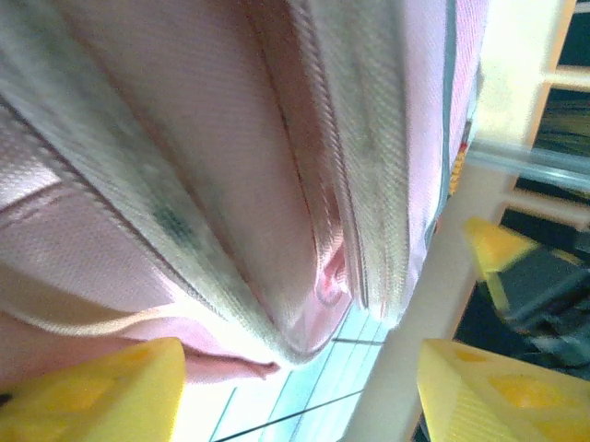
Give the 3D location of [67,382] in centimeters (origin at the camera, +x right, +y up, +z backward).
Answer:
(-4.3, -3.1, -6.9)

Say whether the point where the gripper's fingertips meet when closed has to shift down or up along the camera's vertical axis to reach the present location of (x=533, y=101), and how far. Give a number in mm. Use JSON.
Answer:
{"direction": "up", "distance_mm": 246}

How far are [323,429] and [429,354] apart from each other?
0.572 metres

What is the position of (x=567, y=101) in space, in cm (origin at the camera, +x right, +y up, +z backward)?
(45.1, 20.0, -59.4)

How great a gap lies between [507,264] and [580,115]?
1.722ft

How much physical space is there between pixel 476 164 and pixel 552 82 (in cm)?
27.4

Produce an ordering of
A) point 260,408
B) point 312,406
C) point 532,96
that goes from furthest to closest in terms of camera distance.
1. point 532,96
2. point 312,406
3. point 260,408

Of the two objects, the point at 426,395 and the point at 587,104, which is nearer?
the point at 426,395

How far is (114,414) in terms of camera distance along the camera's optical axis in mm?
59

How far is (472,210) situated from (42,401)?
0.863m

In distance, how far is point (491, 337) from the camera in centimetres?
71.7

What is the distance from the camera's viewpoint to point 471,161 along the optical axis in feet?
2.732

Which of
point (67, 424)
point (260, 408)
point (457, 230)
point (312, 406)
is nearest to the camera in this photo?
point (67, 424)

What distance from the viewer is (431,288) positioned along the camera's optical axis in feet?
2.548

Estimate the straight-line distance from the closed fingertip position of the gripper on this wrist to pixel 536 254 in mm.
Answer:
234

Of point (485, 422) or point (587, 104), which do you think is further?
point (587, 104)

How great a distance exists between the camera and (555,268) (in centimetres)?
24.9

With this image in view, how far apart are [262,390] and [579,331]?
264 mm

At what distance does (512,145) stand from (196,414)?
803 mm

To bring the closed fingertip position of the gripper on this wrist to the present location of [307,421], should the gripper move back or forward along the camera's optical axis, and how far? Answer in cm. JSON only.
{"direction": "forward", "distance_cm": 40.1}

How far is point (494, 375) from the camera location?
72 millimetres

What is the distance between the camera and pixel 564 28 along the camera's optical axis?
47.8 cm

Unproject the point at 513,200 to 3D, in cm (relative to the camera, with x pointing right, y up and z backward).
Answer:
(47.5, 4.9, -77.9)

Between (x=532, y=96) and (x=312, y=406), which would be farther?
(x=532, y=96)

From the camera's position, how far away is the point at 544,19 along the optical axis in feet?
1.574

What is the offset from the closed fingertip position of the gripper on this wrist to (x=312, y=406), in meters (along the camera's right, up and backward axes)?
(0.024, -0.214, -0.397)

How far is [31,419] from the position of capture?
5.7cm
